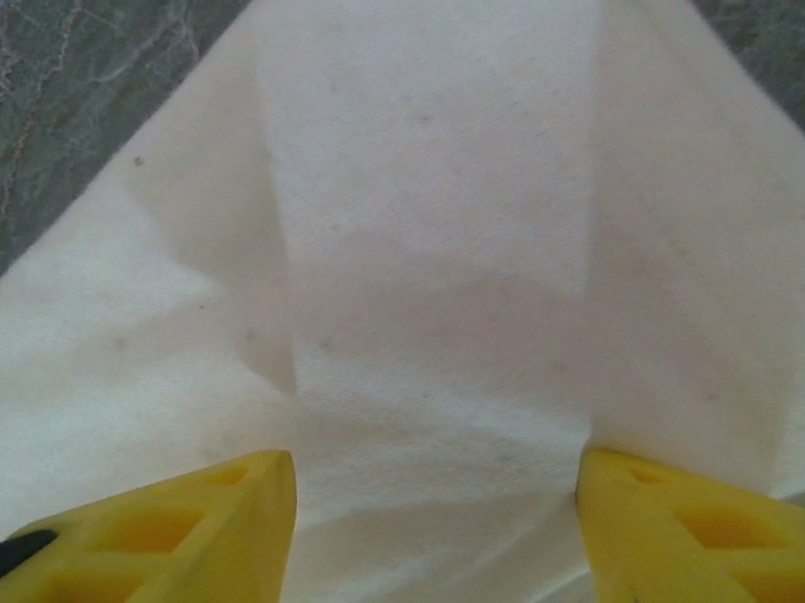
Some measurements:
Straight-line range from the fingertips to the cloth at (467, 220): 5 centimeters.
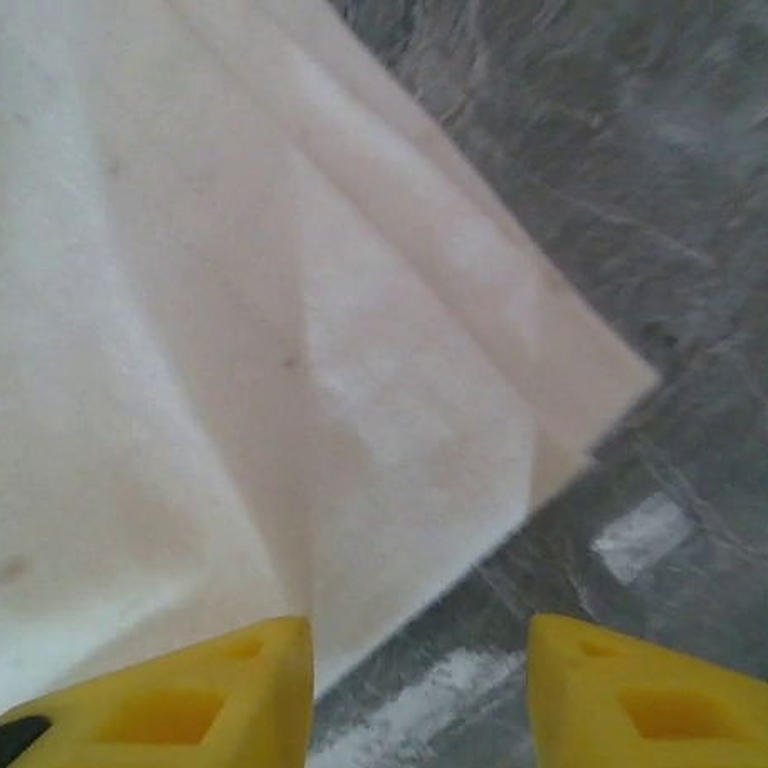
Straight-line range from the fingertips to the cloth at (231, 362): 5 centimeters.
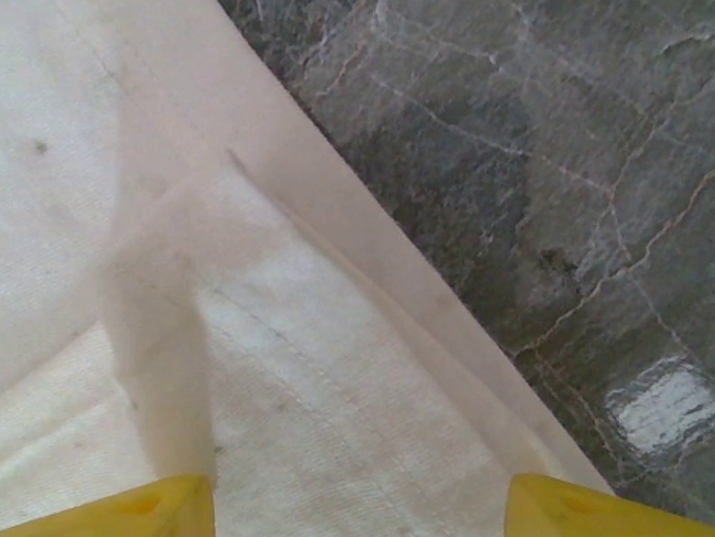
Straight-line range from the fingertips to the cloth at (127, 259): 6 centimeters.
